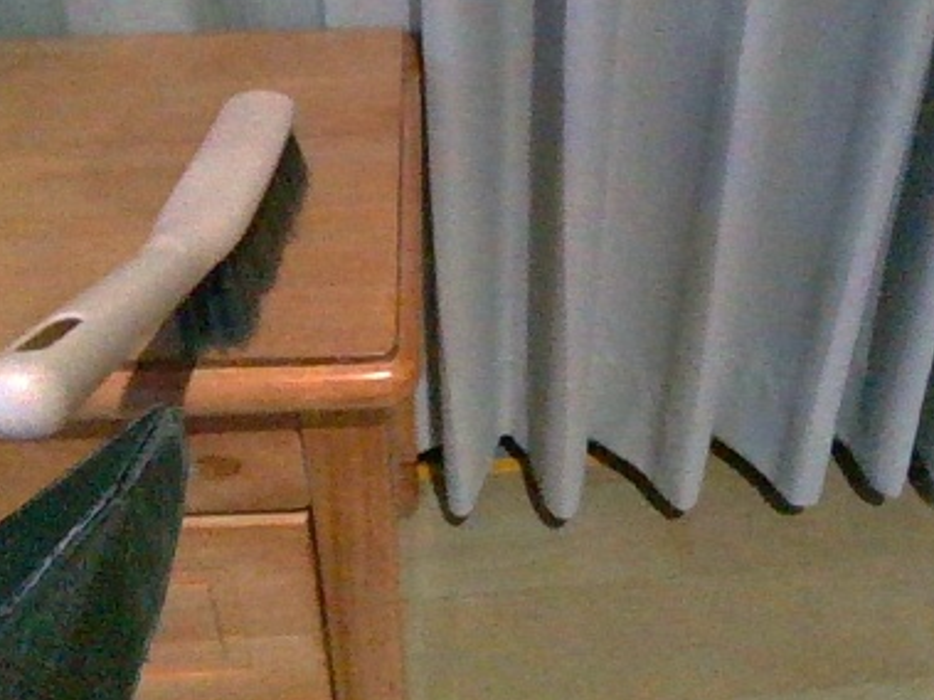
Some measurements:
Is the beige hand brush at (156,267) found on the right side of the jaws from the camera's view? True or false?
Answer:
false
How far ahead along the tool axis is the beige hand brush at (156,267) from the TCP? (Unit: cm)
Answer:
Roughly 22.0 cm ahead of the tips.
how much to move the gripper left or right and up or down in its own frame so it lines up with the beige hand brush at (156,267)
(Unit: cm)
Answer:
Shift 13.1 cm to the left and 12.0 cm down.
